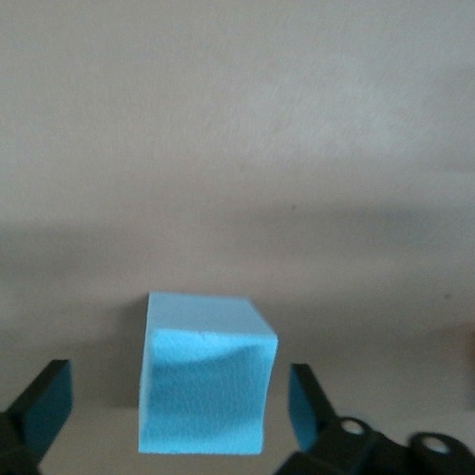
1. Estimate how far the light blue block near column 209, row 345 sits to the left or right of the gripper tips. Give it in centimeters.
1.2 right
